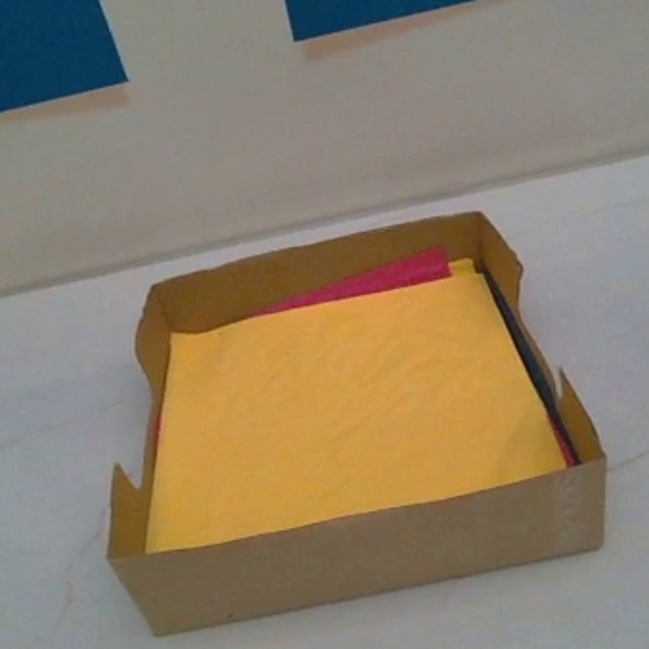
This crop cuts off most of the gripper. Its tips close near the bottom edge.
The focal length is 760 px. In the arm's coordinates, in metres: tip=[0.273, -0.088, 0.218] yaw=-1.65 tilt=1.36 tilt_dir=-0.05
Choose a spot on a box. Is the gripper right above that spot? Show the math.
Box: pixel (351, 558)
Going straight down, the gripper lands: below the image
Error right in the image: about -0.024 m
Error up in the image: about 0.140 m
Image right, in the arm's axes = (cos(yaw), sin(yaw)) = (cos(-1.65), sin(-1.65)) = (-0.079, -0.997)
Image up, in the arm's axes = (-sin(yaw), cos(yaw)) = (0.997, -0.079)
Move = error right * image right + error up * image up = -0.024 * (-0.079, -0.997) + 0.140 * (0.997, -0.079) = (0.141, 0.013) m
Goal = tip + move = (0.273, -0.088) + (0.141, 0.013) = (0.414, -0.075) m
Length of the move = sqrt(0.141^2 + 0.013^2) = 0.142 m
Lined up (within 0.02 m)? 0.142 >= 0.02, so no
